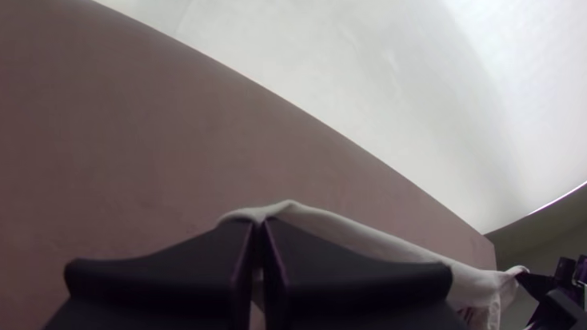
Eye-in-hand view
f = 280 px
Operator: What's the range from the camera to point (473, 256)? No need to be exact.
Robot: The depth is 19 inches.
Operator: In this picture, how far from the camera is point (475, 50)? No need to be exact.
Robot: It's 12 inches away.
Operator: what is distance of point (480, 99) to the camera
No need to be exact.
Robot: 15 inches from the camera.
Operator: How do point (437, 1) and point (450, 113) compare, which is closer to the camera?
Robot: It looks like point (437, 1) is nearer.
